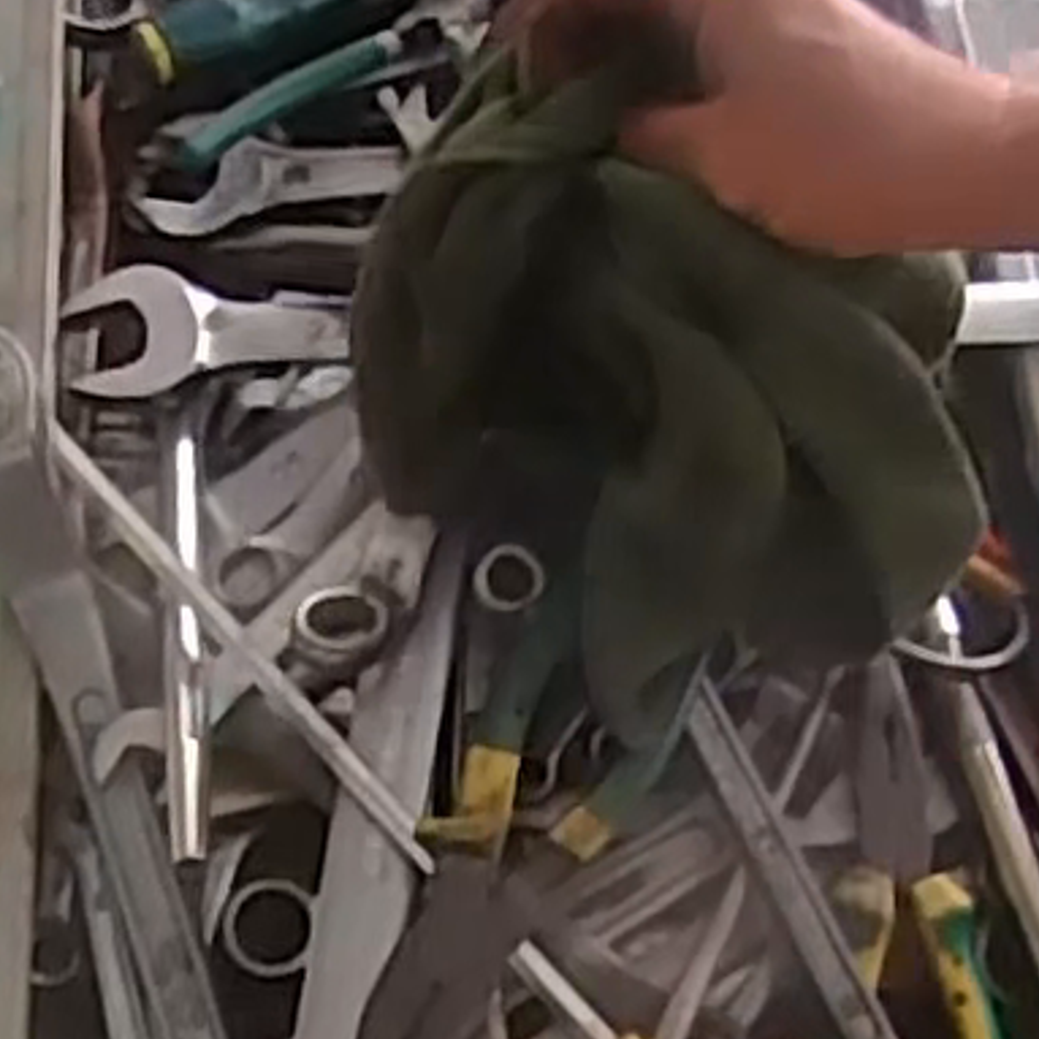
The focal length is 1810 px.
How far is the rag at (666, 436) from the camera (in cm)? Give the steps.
Opposite edges: (367, 241), (942, 599)
True span ≈ 18.0 cm
Apparent span = √((942 − 367)² + (599 − 241)²) = 677 px
Depth = focal length × true span ÷ apparent span = 1810 × 18.0 ÷ 677 = 48.1 cm
